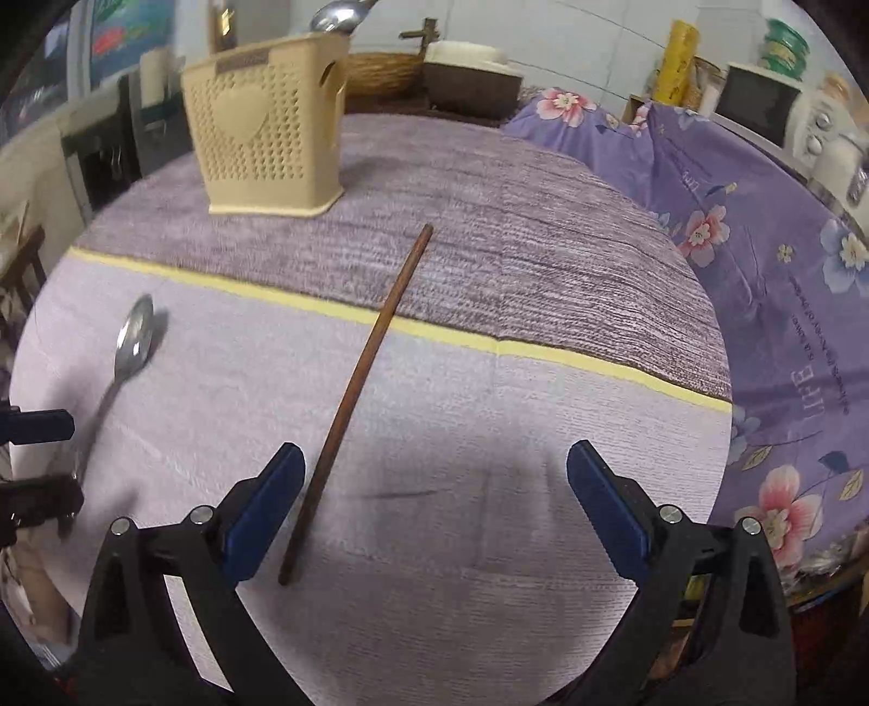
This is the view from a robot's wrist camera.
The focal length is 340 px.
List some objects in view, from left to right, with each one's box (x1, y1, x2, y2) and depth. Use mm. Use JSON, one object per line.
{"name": "beige plastic basket", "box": [182, 34, 349, 217], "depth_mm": 181}
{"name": "brown wicker basket", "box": [347, 53, 423, 98], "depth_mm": 595}

